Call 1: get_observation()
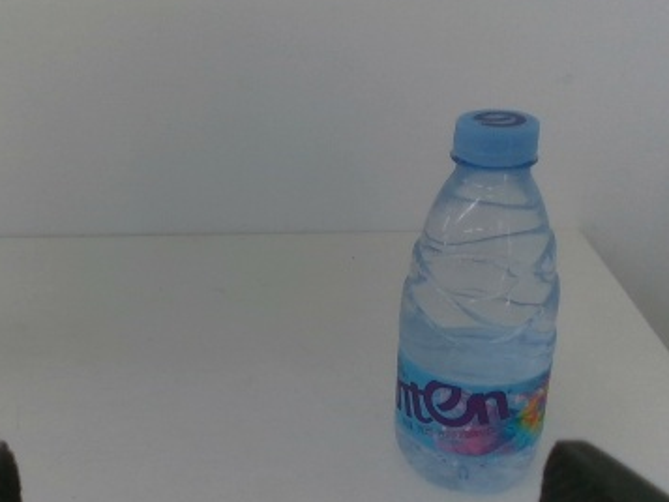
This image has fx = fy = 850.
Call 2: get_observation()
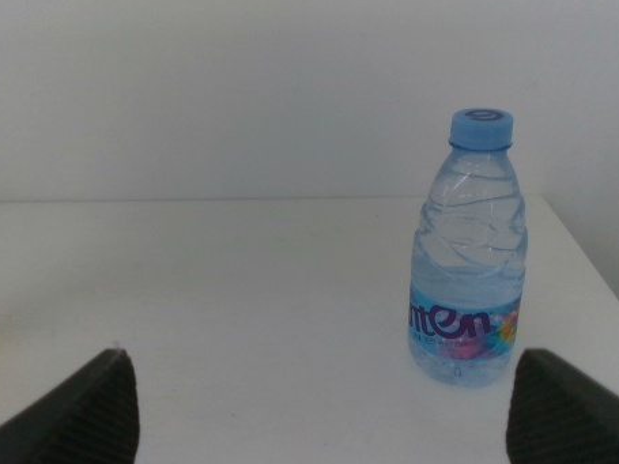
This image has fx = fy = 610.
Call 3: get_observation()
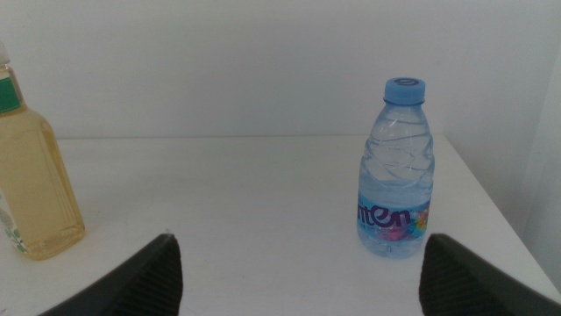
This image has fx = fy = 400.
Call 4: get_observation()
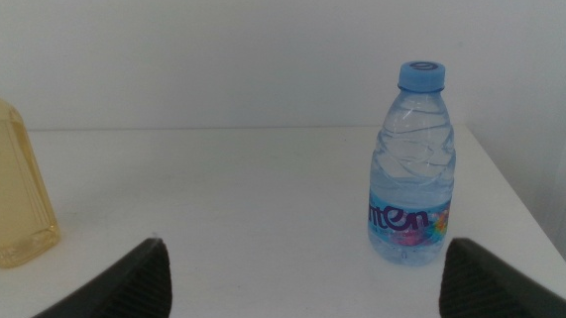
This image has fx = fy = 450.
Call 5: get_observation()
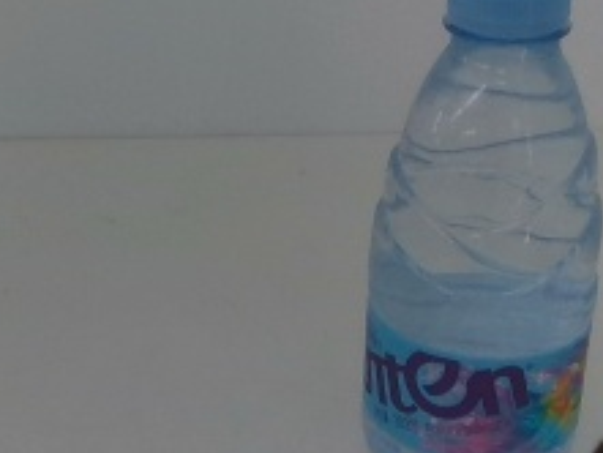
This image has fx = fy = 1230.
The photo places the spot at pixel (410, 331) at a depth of 36.3 cm.
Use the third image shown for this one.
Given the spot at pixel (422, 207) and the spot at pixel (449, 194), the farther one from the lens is the spot at pixel (449, 194).
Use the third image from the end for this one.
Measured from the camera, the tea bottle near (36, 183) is 36.6 cm away.
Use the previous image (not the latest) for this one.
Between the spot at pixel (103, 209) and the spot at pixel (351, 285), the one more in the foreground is the spot at pixel (351, 285).
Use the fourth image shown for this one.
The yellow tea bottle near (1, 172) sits 36.2 cm from the camera.
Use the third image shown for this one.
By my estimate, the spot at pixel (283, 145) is 61.3 cm from the camera.
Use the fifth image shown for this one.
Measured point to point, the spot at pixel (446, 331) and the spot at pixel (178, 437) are 11.3 cm apart.
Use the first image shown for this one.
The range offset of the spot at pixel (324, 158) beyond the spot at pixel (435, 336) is 26.9 cm.
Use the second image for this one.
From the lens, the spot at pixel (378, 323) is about 44.8 cm away.
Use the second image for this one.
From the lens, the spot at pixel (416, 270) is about 36.4 cm away.
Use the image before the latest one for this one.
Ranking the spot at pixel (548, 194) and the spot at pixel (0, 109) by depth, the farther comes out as the spot at pixel (548, 194).
